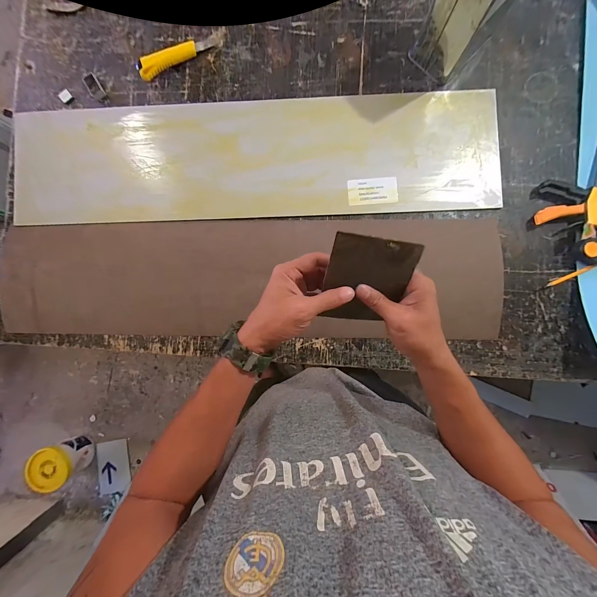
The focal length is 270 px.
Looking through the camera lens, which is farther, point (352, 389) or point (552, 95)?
point (552, 95)

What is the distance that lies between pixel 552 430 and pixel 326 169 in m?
1.67

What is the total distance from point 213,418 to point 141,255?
1.356 ft

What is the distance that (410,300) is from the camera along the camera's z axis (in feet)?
1.03

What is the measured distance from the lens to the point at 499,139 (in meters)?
0.57

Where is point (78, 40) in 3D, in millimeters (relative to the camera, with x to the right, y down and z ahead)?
(-503, -589, 619)

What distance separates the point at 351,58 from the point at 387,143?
212 mm

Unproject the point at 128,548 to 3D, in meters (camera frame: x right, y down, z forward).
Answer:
(-0.150, 0.221, 0.239)

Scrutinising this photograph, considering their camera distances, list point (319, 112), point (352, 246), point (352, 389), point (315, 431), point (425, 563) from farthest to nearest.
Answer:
point (319, 112), point (352, 389), point (315, 431), point (352, 246), point (425, 563)

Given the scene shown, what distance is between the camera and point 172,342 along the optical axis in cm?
59.1

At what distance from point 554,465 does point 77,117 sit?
88.21 inches

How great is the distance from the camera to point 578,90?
22.65 inches

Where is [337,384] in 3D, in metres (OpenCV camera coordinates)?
(0.060, 0.131, 0.412)

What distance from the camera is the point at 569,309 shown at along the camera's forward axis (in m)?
0.55

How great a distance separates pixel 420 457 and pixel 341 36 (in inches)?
32.14

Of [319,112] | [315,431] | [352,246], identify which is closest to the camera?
[352,246]

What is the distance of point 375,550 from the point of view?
0.616 feet

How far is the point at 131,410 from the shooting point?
1561 mm

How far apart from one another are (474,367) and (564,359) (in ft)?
0.59

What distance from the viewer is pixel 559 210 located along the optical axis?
533 mm

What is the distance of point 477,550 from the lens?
186 millimetres

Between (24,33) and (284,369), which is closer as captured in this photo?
(24,33)
